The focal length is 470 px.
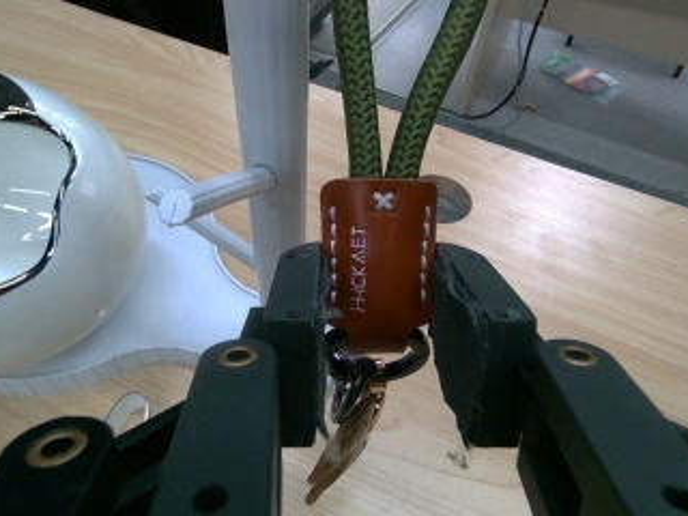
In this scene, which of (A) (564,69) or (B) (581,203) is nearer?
(B) (581,203)

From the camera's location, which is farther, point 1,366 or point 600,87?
point 600,87

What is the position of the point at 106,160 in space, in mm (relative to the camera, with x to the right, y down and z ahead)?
(-102, -42, 200)

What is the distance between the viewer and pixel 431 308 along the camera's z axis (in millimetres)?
95

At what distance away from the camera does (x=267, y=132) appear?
0.13 m

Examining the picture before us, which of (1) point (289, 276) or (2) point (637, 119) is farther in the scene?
(2) point (637, 119)

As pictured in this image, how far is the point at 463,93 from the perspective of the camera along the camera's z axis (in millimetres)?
1489

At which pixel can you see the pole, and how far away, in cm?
[269, 119], 12.3 cm

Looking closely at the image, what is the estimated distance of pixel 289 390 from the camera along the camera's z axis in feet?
0.25

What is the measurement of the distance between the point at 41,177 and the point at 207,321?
113mm

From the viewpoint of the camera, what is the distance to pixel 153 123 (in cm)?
37.3

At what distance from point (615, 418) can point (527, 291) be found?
0.24 meters

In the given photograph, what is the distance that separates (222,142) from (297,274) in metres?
0.30

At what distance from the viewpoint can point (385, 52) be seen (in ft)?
5.69

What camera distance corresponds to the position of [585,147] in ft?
4.74

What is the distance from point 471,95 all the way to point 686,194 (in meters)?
0.69

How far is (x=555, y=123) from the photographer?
1.51m

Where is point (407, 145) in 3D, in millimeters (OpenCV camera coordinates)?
(12, -22, 92)
